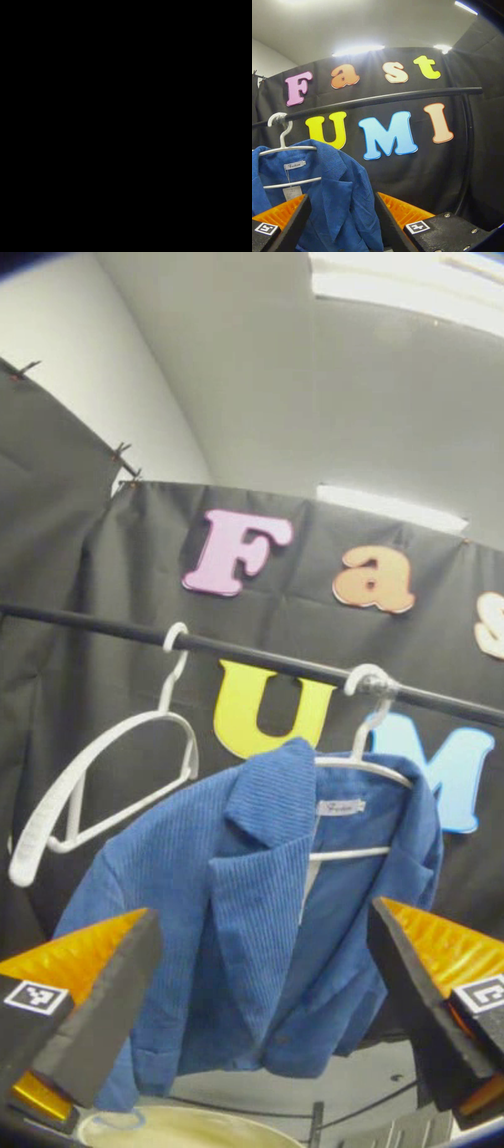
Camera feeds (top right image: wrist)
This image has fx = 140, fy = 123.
<question>What distance separates the black rail at pixel (376,99) from the camera? Measure in m.</question>
<answer>0.257 metres.</answer>
<question>What distance separates the blue corduroy jacket at pixel (325,198) from the camera? Measure in m.</question>
<answer>0.271 metres.</answer>
<question>What distance separates the point at (344,106) from the camera? Measure in m.</question>
<answer>0.253 metres.</answer>
<question>What distance separates the point at (313,109) from the camera? Measure in m.</question>
<answer>0.249 metres.</answer>
<question>What distance separates the point at (381,156) from the camera? Measure in m.</question>
<answer>0.898 metres.</answer>
<question>What distance separates the point at (304,86) from the camera? Measure in m.</question>
<answer>1.016 metres.</answer>
<question>Which is closest to the camera between the point at (411,45) and the point at (363,137)?</question>
<answer>The point at (363,137).</answer>
<question>The point at (272,212) — depth? Measure in m.</question>
<answer>0.065 metres.</answer>
